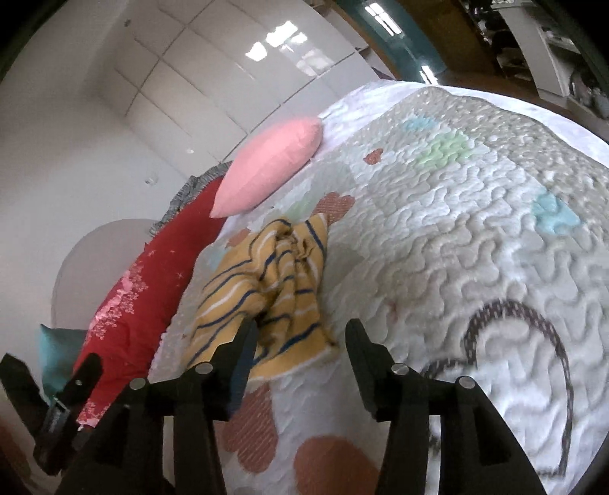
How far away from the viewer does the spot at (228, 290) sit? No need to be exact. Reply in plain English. From the viewpoint of this photo, the spot at (228, 290) is 237 millimetres away.
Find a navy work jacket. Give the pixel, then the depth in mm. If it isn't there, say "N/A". N/A
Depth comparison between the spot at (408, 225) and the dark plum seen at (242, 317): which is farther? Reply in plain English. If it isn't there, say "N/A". N/A
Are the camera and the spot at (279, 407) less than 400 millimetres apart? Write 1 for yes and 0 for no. 1
